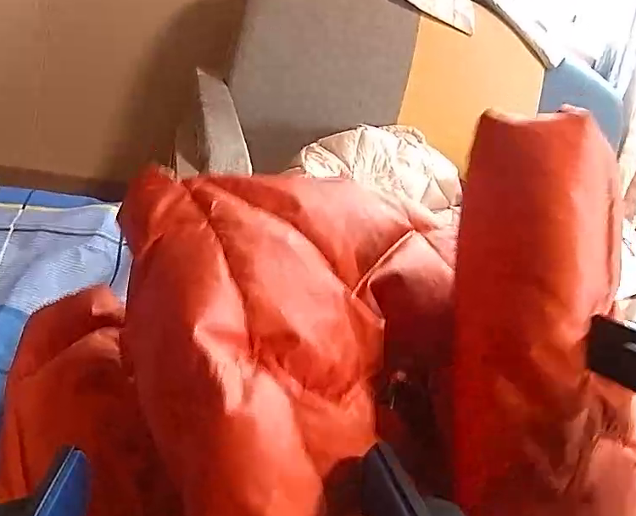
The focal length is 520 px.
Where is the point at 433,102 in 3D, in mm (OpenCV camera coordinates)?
(273, -356, 1156)

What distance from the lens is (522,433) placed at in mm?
148

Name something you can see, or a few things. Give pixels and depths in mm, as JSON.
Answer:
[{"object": "orange puffer jacket", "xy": [266, 402], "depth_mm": 123}]

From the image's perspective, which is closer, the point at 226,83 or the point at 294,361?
the point at 294,361

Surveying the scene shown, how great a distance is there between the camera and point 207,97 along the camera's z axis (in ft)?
3.020

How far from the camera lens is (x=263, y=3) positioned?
0.997 m

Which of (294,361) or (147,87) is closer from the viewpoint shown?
(294,361)

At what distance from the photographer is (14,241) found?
379mm

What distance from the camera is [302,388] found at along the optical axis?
0.136 m

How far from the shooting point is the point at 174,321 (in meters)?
0.128

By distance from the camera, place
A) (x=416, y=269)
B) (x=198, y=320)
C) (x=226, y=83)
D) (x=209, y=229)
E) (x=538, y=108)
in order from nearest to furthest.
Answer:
1. (x=198, y=320)
2. (x=209, y=229)
3. (x=416, y=269)
4. (x=226, y=83)
5. (x=538, y=108)

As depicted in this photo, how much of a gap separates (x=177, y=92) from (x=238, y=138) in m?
0.658

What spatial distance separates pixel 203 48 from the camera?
129.1 cm

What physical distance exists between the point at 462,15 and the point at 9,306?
1.157 metres

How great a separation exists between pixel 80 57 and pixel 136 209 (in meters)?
1.327

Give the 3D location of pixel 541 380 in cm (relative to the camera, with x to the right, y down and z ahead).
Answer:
(7.0, 3.5, 14.9)

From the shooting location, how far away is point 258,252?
148 millimetres

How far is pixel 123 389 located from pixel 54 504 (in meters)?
0.099
